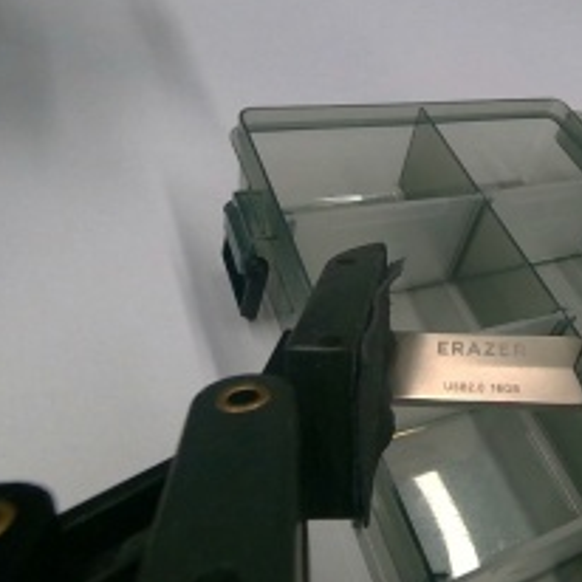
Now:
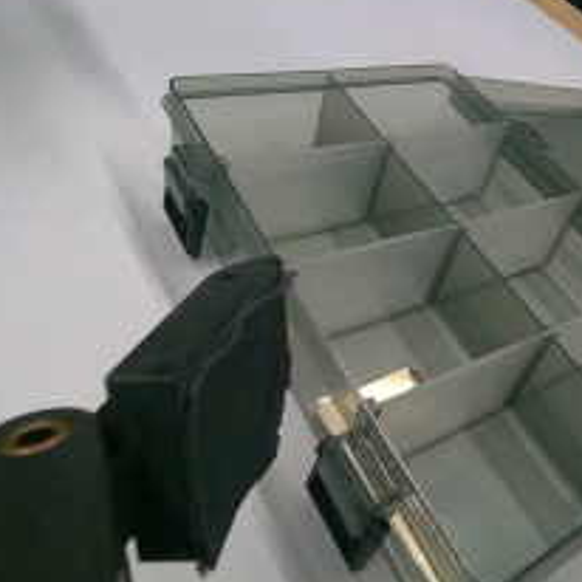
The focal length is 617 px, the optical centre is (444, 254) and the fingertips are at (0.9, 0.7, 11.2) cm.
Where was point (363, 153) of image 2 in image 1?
[454, 210]
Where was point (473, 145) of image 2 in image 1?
out of view
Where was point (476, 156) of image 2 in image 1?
out of view
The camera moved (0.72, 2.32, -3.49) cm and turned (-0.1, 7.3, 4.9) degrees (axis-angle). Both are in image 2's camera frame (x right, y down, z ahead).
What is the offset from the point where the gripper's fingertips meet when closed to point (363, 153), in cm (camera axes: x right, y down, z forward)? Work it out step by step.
Same point in image 1: (454, 210)
Lens distortion: small
Corrected for the turn = (454, 210) rotated by (0.1, -7.3, -4.9) degrees = (371, 211)
Disparity in y = 211 - 153 = 58 px
Pixels from centre = 211 - 254 = -43 px
Depth = (focal length * move down - pixels from centre * move ahead) / disparity = (617 * 2.32 - (-43) * (-3.49)) / 58 = (1431.44 - 150.07) / 58 = 1281.37 / 58 = 22.1 cm
Right of the camera = (x - centre x) * depth / focal length = (363 - 444) * 22.1 / 617 = -2.9 cm
Down from the camera = (y - centre y) * depth / focal length = (153 - 254) * 22.1 / 617 = -3.6 cm
Offset = (right, down, depth) - fingertips = (-2.9, -3.6, 22.1) - (0.9, 0.7, 11.2) = (-3.8, -4.3, 10.9) cm
Would closing now pinch that exact spot? no
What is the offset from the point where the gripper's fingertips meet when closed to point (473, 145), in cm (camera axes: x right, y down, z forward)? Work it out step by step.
Same point in image 1: out of view, so can't triangulate
Depth ≈ 26.1 cm
Right of the camera = (x - centre x) * depth / focal length = (473 - 444) * 26.1 / 617 = 1.2 cm
Down from the camera = (y - centre y) * depth / focal length = (145 - 254) * 26.1 / 617 = -4.6 cm
Offset = (right, down, depth) - fingertips = (1.2, -4.6, 26.1) - (0.9, 0.7, 11.2) = (0.3, -5.3, 14.9) cm
Would closing now pinch that exact spot? no
